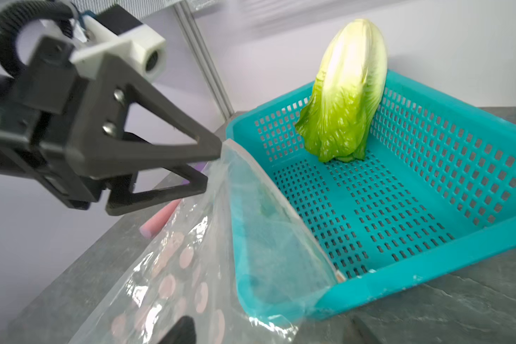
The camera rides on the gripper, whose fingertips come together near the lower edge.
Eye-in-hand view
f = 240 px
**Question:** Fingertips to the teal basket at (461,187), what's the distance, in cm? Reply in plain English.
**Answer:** 27.4 cm.

